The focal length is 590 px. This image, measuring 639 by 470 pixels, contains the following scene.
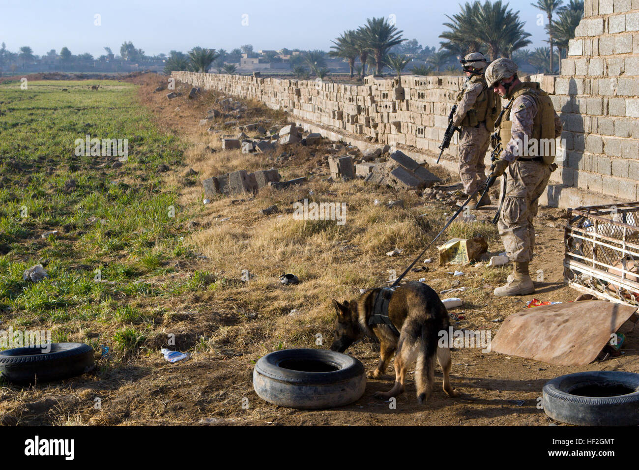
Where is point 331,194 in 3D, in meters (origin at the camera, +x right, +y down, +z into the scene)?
(0.22, -0.74, 10.76)

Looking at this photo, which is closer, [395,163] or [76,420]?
[76,420]

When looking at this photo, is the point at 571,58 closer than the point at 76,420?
No

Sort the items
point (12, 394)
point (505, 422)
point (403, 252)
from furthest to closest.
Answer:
point (403, 252) → point (12, 394) → point (505, 422)

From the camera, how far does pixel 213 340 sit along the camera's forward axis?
512 centimetres

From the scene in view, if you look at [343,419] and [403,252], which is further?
[403,252]

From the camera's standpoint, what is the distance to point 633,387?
11.2 feet

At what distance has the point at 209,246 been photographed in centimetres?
800

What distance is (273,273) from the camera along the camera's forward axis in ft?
22.8

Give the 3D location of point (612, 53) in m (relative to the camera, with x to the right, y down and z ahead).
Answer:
(3.88, -2.40, 7.74)

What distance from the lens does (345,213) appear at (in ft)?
30.5

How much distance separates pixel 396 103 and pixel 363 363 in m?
11.5

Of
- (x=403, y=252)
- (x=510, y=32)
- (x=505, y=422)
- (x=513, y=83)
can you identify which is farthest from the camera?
(x=510, y=32)

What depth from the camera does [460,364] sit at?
459 cm

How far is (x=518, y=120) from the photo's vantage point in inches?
210

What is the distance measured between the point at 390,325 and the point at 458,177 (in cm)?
817

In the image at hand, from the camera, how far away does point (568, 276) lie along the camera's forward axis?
5.60 m

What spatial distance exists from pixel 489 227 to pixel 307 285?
299cm

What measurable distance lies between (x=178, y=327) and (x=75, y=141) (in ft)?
49.6

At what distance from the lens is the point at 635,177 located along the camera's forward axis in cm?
759

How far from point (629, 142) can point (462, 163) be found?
2242mm

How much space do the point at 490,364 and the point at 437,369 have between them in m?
0.41

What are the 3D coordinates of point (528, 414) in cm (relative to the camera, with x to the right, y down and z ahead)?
(126, 108, 354)
